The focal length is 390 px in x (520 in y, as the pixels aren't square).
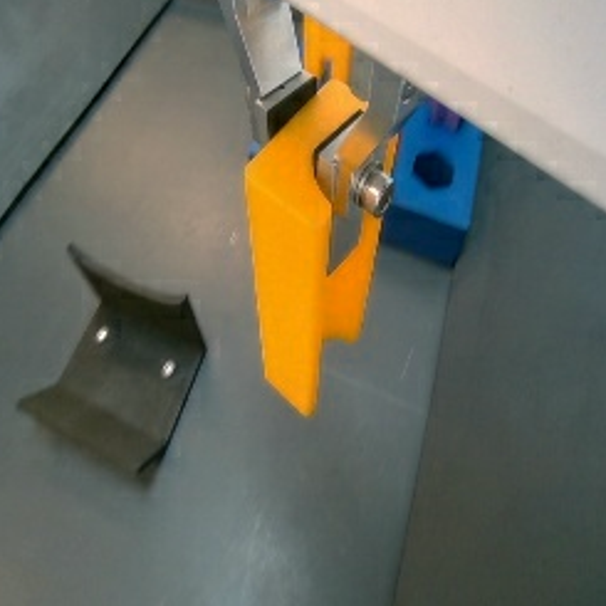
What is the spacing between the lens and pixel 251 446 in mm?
336

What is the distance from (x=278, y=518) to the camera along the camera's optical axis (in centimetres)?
31.4

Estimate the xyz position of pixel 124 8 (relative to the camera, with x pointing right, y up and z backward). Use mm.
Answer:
(-265, 329, -559)

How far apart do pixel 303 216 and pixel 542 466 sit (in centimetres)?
22.7

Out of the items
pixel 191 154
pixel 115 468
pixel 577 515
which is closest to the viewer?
pixel 577 515

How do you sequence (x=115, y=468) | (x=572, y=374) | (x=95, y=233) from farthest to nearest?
1. (x=95, y=233)
2. (x=115, y=468)
3. (x=572, y=374)

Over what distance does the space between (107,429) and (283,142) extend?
0.911 ft

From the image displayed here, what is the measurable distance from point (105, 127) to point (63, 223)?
0.407 feet

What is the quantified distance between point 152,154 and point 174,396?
25.4 centimetres

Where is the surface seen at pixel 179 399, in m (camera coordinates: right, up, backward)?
(-0.112, -0.066, -0.346)

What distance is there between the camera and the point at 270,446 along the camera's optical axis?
1.103 ft

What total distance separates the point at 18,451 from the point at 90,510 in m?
0.084

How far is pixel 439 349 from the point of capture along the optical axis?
1.221 ft

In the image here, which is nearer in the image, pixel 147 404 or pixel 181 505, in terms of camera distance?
pixel 181 505

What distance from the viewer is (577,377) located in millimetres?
261

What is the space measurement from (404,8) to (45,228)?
0.481 meters

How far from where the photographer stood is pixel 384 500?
31.9 centimetres

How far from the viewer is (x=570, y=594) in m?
0.213

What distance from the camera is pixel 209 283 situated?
403 millimetres

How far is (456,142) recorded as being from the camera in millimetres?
409

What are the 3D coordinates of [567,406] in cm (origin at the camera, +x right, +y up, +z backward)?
(17.4, -5.1, -25.7)

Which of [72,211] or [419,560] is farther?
[72,211]

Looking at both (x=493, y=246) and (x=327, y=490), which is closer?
(x=327, y=490)
